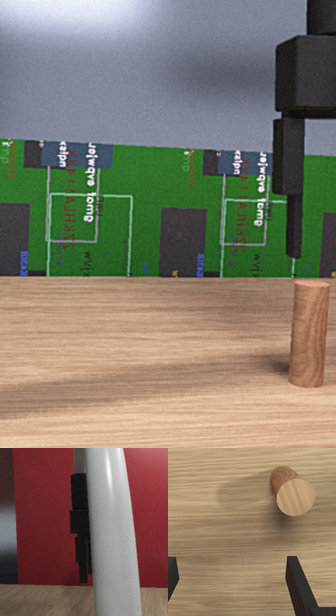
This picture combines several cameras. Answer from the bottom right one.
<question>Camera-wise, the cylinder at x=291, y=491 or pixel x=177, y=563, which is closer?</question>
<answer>cylinder at x=291, y=491</answer>
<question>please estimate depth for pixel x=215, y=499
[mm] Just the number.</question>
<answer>205</answer>
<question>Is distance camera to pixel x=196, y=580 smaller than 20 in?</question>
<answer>Yes</answer>
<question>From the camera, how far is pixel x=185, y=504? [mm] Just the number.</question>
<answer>208</answer>
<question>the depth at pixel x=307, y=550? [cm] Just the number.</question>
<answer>22.7</answer>
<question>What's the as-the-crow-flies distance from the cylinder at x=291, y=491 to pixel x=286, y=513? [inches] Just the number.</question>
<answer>0.6</answer>
